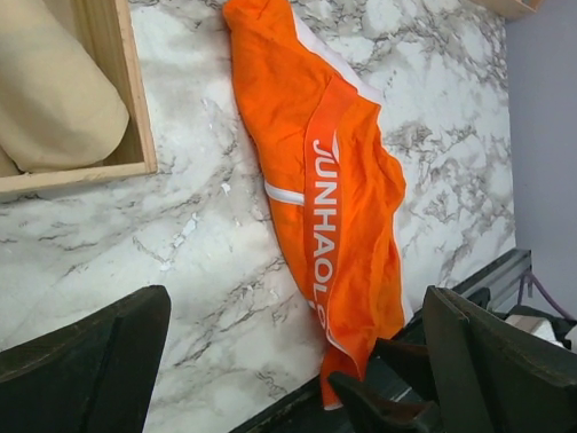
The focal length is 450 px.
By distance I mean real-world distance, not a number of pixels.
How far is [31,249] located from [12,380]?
0.606 ft

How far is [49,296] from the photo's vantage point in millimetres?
242

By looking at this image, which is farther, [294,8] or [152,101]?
[294,8]

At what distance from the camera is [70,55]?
0.20 m

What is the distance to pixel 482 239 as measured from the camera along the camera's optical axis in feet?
2.20

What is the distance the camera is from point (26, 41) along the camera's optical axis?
18.8cm

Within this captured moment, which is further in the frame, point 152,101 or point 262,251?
point 262,251

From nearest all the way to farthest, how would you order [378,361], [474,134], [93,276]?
[93,276] → [378,361] → [474,134]

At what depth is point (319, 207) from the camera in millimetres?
344

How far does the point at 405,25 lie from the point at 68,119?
420mm

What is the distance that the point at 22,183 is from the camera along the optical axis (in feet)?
0.62

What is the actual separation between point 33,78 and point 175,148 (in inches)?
4.37

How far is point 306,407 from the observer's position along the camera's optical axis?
38.6 cm

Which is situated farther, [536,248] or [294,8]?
[536,248]

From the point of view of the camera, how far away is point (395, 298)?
1.533 feet

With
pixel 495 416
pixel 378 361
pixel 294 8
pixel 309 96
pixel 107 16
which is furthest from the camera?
pixel 378 361

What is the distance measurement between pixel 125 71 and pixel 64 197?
77 millimetres

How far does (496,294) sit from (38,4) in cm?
71.0

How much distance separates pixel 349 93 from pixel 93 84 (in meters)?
0.21

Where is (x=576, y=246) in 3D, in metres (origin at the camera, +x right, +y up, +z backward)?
(0.504, -0.052, -0.749)

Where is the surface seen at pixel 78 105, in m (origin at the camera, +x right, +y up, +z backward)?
(-0.092, 0.048, -0.204)

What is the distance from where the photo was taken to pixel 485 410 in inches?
3.57

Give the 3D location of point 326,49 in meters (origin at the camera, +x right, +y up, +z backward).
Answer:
(0.034, 0.147, -0.403)
